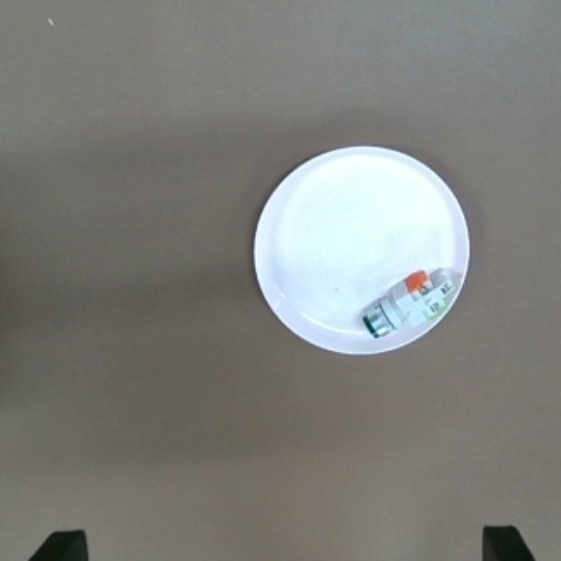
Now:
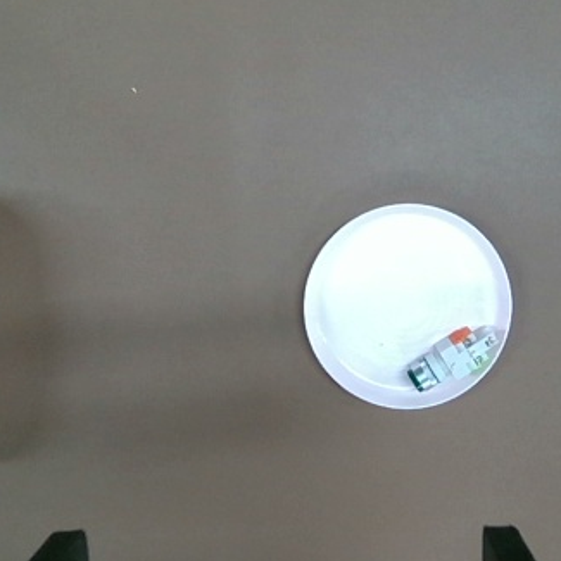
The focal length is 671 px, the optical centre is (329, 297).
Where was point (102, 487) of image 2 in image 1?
[64, 435]
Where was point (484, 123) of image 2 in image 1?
[441, 52]
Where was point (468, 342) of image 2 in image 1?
[424, 290]
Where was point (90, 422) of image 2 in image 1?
[44, 374]
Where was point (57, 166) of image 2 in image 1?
out of view
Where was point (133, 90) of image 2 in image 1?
[49, 22]
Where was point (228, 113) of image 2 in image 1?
[159, 46]
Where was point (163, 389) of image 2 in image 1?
[115, 340]
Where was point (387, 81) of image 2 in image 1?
[334, 6]
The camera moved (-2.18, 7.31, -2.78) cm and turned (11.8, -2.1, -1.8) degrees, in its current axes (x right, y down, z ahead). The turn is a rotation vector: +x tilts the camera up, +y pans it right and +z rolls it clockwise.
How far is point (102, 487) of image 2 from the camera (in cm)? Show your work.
Match in image 1: (64, 435)
Lens distortion: small
Corrected for the turn = (64, 435) rotated by (-11.8, 2.1, 1.8) degrees = (69, 576)
Shift in y = 576 - 487 = 89 px
Pixels from centre = 576 - 297 = 279 px
Depth = (focal length · move down - pixels from centre · move ahead) / shift = (671 · 7.31 - 279 · (-2.78)) / 89 = (4905.01 - (-775.62)) / 89 = 5680.63 / 89 = 63.8 cm
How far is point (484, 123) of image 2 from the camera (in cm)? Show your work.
Match in image 1: (441, 52)
Lens distortion: small
Corrected for the turn = (441, 52) rotated by (-11.8, 2.1, 1.8) degrees = (465, 202)
Shift in y = 202 - 123 = 79 px
Pixels from centre = 202 - 297 = -95 px
Depth = (focal length · move down - pixels from centre · move ahead) / shift = (671 · 7.31 - (-95) · (-2.78)) / 79 = (4905.01 - 264.1) / 79 = 4640.91 / 79 = 58.7 cm
